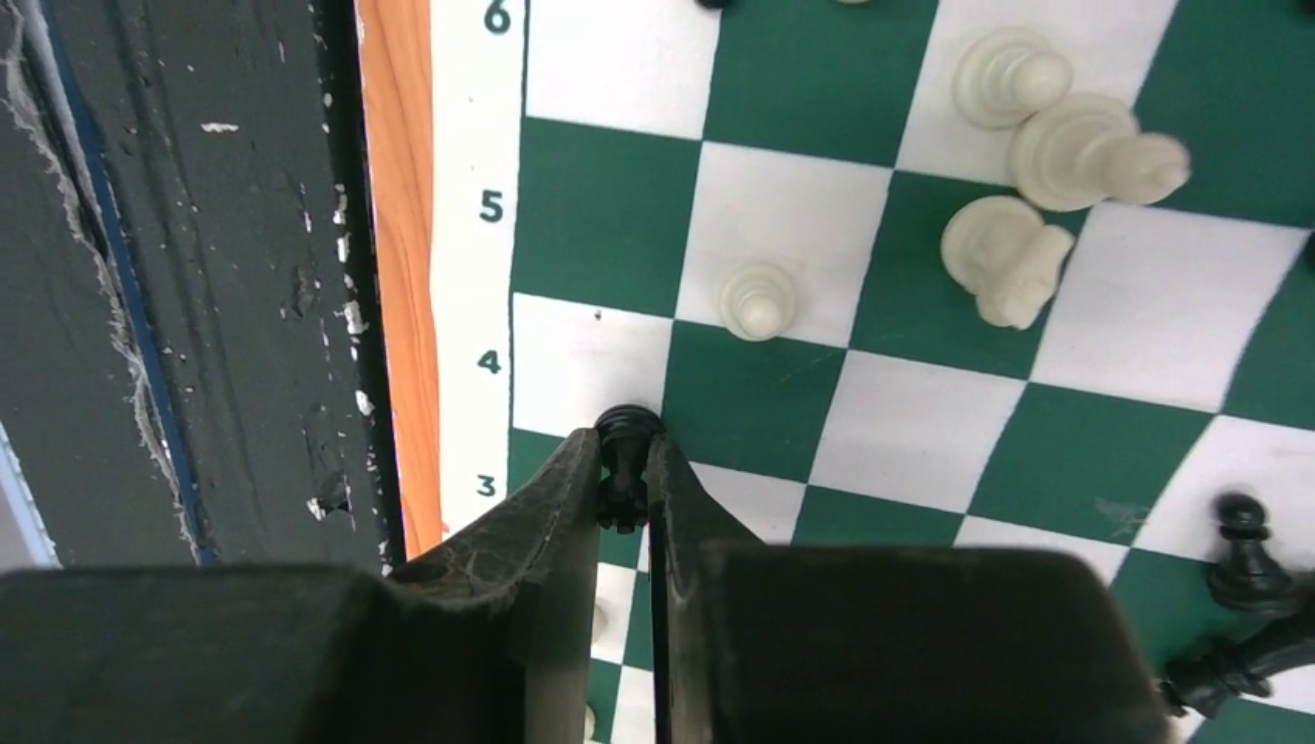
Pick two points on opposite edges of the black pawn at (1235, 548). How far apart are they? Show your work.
Actual size ≈ 2.6 cm
Opposite edges: (1215, 505), (1268, 617)
Size in the image = √((1268 - 1215)² + (617 - 505)²) = 124 px
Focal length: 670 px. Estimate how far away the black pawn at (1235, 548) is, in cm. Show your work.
Distance = focal length · actual size / size in the image = 670 · 2.6 / 124 = 14.0 cm
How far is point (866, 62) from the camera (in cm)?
11.9
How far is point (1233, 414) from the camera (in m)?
0.13
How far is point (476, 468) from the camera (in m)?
0.17
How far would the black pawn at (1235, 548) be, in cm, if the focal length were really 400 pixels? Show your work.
Distance = focal length · actual size / size in the image = 400 · 2.6 / 124 = 8.4 cm
